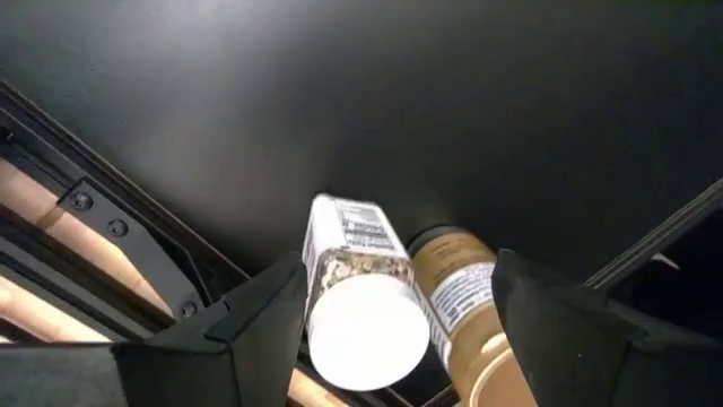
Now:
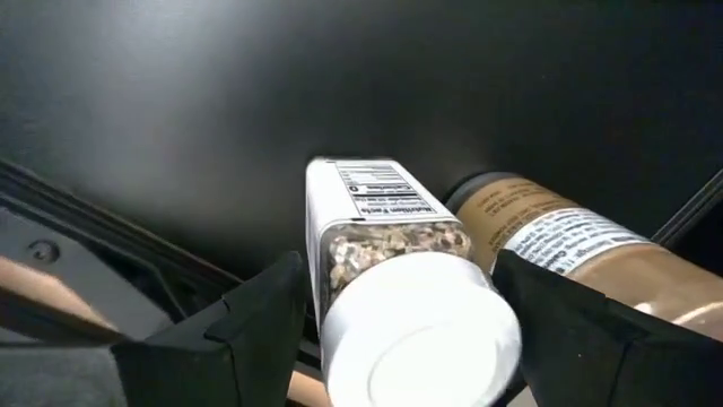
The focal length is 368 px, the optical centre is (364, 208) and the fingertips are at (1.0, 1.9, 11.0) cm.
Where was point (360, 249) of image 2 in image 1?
[343, 266]
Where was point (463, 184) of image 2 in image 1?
[428, 231]
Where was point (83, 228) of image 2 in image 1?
[144, 216]
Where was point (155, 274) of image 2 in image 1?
[188, 258]
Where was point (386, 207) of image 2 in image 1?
[365, 242]
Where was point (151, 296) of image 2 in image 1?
[186, 273]
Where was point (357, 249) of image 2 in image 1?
[341, 265]
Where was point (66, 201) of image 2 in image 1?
[134, 193]
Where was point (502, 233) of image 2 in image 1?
[443, 272]
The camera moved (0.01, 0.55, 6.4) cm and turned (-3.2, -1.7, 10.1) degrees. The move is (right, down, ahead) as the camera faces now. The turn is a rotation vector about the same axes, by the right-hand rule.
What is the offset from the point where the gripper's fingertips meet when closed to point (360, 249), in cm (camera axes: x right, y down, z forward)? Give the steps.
Match in image 1: (343, 266)
Lens distortion: small
With the camera's turn undone = (343, 266) rotated by (3.2, 1.7, -10.1) degrees = (363, 247)
Disparity in x = 363 - 360 = 3 px, too small to triangulate
Depth ≈ 9.1 cm
Right of the camera = (x - centre x) * depth / focal length = (360 - 364) * 9.1 / 368 = -0.1 cm
Down from the camera = (y - centre y) * depth / focal length = (249 - 208) * 9.1 / 368 = 1.0 cm
From the fingertips = (right, down, depth) - fingertips = (-0.1, 1.0, 9.1) - (1.0, 1.9, 11.0) = (-1.1, -0.9, -1.9) cm
Between the fingers? maybe
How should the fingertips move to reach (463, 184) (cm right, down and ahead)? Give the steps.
Match in image 1: (428, 231)
Lens distortion: small
With the camera's turn undone = (428, 231) rotated by (3.2, 1.7, -10.1) degrees = (440, 198)
Disparity in x = 440 - 463 = -23 px
Pixels from centre = 440 - 364 = 76 px
Depth = (focal length * move right - pixels from centre * move ahead) / disparity = (368 * 0.01 - 76 * 6.4) / (-23) = (3.68 - 486.4) / (-23) = -482.72 / (-23) = 21.0 cm
Right of the camera = (x - centre x) * depth / focal length = (463 - 364) * 21.0 / 368 = 5.6 cm
Down from the camera = (y - centre y) * depth / focal length = (184 - 208) * 21.0 / 368 = -1.4 cm
From the fingertips = (right, down, depth) - fingertips = (5.6, -1.4, 21.0) - (1.0, 1.9, 11.0) = (4.6, -3.3, 10.0) cm
Between the fingers? no
